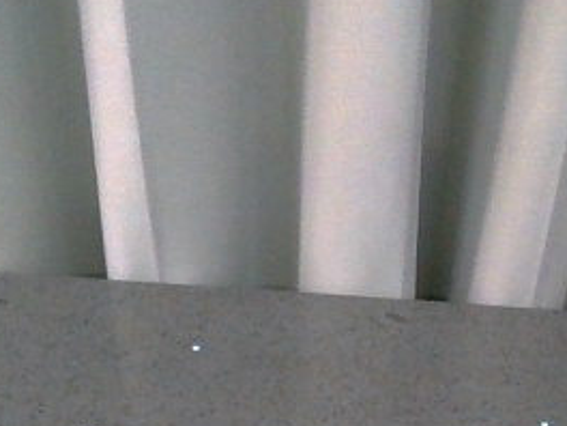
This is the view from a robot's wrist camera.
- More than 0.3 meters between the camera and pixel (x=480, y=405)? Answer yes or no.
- Yes.
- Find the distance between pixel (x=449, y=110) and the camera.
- 60.2 centimeters.
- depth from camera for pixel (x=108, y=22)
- 56.4 centimeters.
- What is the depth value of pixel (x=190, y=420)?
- 49.8 centimeters.
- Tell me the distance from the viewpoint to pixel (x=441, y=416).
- 50.3 centimeters.
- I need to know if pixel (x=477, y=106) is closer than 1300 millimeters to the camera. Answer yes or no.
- Yes.
